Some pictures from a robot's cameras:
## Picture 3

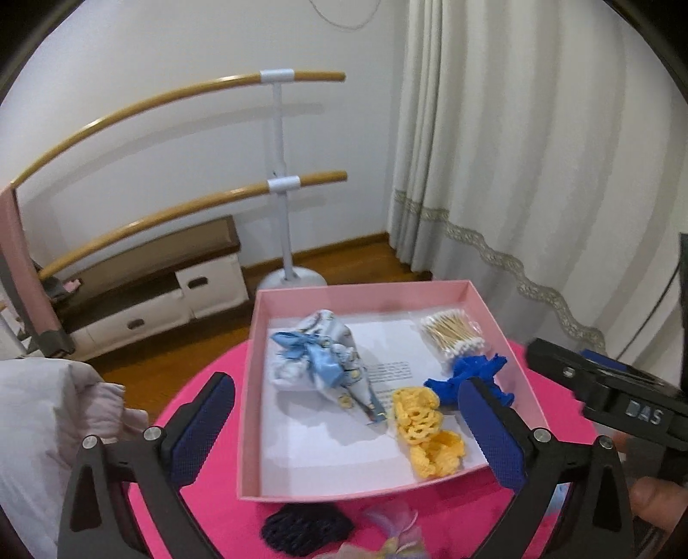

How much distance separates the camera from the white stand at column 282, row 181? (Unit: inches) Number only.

40.2

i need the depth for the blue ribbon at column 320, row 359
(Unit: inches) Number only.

11.5

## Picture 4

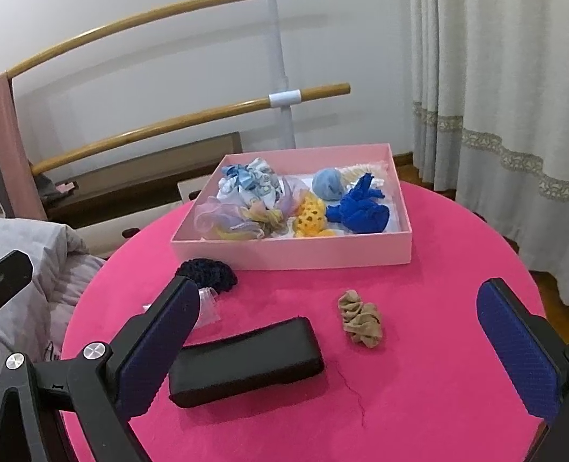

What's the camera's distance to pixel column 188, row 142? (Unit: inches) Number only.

64.3

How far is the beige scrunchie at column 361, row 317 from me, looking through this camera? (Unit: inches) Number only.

11.3

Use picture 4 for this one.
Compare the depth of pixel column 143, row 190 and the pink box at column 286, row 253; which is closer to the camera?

pink box at column 286, row 253

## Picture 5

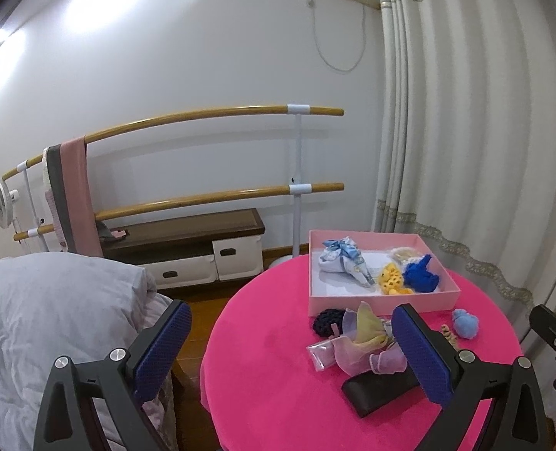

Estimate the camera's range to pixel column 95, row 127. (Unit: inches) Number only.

48.7

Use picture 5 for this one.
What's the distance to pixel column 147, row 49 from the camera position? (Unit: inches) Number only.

44.4

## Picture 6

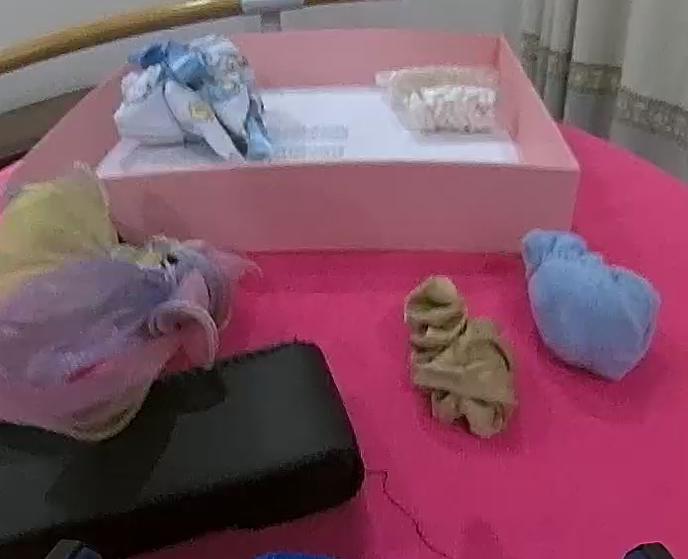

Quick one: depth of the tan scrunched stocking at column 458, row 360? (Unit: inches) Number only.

7.9

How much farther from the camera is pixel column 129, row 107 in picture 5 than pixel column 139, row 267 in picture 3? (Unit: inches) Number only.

11.0

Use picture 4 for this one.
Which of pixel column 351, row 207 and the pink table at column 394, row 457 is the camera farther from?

pixel column 351, row 207

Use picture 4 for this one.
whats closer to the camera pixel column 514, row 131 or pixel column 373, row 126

pixel column 514, row 131

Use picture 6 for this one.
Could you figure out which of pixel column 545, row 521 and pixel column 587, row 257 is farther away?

pixel column 587, row 257

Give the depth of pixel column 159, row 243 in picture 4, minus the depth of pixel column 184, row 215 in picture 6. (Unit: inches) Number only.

7.7

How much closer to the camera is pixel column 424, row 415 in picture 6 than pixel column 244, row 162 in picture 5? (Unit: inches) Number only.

56.0

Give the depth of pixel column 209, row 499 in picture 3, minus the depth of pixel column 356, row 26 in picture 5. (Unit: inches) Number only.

-44.7

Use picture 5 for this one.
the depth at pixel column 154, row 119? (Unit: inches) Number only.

45.1

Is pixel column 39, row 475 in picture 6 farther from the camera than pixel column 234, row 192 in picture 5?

No.

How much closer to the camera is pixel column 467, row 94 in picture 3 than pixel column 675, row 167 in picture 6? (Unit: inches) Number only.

12.0

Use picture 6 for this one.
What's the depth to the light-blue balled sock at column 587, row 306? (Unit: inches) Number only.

8.3

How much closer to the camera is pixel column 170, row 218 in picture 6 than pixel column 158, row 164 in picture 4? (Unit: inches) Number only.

48.1

